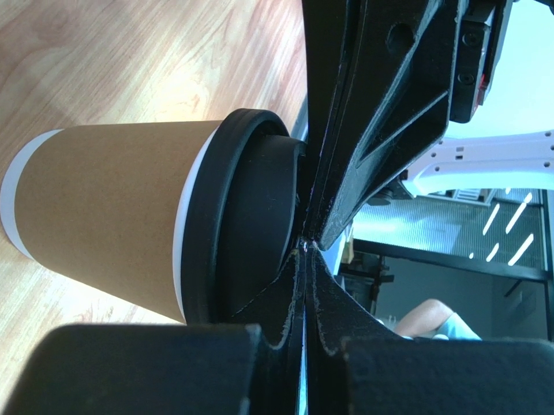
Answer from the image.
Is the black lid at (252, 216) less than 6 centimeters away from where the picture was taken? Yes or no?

no

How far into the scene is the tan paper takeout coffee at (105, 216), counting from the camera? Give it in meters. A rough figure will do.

0.13 meters

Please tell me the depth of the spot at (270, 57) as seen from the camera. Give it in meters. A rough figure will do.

0.37 meters

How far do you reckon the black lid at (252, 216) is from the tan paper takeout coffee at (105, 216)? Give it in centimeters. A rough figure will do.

5 centimeters

